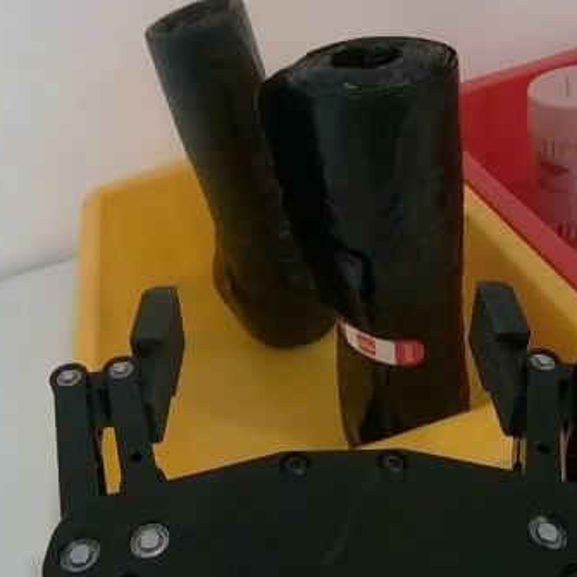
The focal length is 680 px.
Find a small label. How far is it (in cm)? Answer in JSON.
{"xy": [386, 347], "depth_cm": 22.8}
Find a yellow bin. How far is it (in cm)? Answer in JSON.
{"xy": [229, 393], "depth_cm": 34.1}
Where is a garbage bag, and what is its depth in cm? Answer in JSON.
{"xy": [376, 178], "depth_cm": 18.9}
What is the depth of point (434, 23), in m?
0.43
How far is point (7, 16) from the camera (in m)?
0.35
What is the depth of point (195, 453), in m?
0.31
